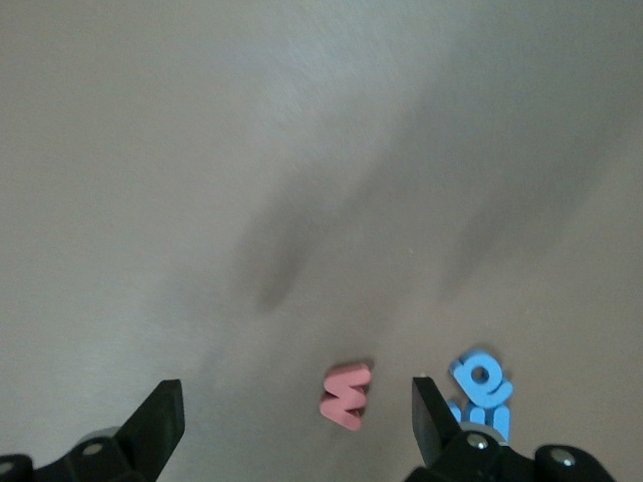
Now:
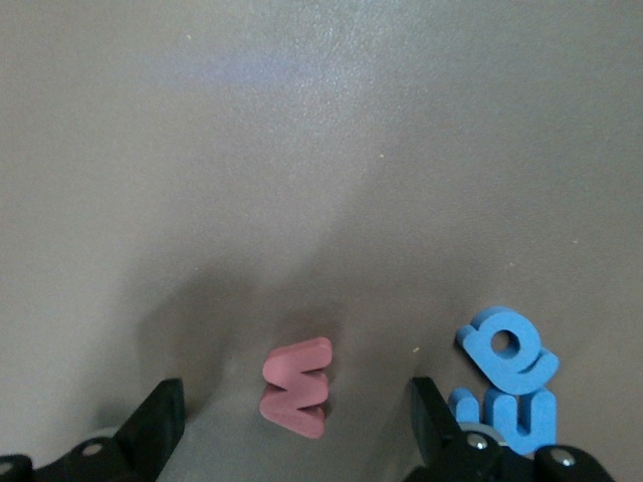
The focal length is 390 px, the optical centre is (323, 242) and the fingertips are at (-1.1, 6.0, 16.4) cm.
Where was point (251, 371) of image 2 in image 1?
[315, 383]
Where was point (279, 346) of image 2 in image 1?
[335, 369]
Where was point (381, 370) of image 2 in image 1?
[400, 387]
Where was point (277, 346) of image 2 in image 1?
[334, 369]
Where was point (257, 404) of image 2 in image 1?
[318, 405]
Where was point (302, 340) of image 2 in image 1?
[350, 366]
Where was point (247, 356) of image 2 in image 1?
[313, 374]
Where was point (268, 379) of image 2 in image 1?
[327, 390]
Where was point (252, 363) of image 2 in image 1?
[316, 378]
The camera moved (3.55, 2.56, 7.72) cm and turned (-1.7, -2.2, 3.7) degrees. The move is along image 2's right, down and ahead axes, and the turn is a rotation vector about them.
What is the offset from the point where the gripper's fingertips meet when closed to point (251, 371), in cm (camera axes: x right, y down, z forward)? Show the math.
Match in image 1: (315, 383)
Lens distortion: small
With the camera's turn undone = (315, 383) rotated by (1.7, 2.2, -3.7) degrees = (339, 370)
Shift in x = 339 − 251 = 88 px
Pixels from centre = 339 − 323 = 16 px
Depth = (focal length × move right − pixels from centre × move ahead) ÷ shift = (390 × 3.55 − 16 × 7.72) ÷ 88 = (1384.5 − 123.52) ÷ 88 = 1260.98 ÷ 88 = 14.3 cm
Right of the camera = (x − centre x) × depth ÷ focal length = (251 − 323) × 14.3 ÷ 390 = -2.6 cm
Down from the camera = (y − centre y) × depth ÷ focal length = (371 − 242) × 14.3 ÷ 390 = 4.7 cm
From the fingertips = (right, down, depth) − fingertips = (-2.6, 4.7, 14.3) − (-1.1, 6.0, 16.4) = (-1.5, -1.3, -2.1) cm
Between the fingers? maybe
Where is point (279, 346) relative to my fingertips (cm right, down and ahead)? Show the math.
Match in image 1: (335, 369)
Lens distortion: small
With the camera's turn undone = (335, 369) rotated by (1.7, 2.2, -3.7) degrees = (358, 355)
Shift in x = 358 − 279 = 79 px
Pixels from centre = 358 − 323 = 35 px
Depth = (focal length × move right − pixels from centre × move ahead) ÷ shift = (390 × 3.55 − 35 × 7.72) ÷ 79 = (1384.5 − 270.2) ÷ 79 = 1114.3 ÷ 79 = 14.1 cm
Right of the camera = (x − centre x) × depth ÷ focal length = (279 − 323) × 14.1 ÷ 390 = -1.6 cm
Down from the camera = (y − centre y) × depth ÷ focal length = (346 − 242) × 14.1 ÷ 390 = 3.8 cm
From the fingertips = (right, down, depth) − fingertips = (-1.6, 3.8, 14.1) − (-1.1, 6.0, 16.4) = (-0.5, -2.2, -2.3) cm
Between the fingers? no
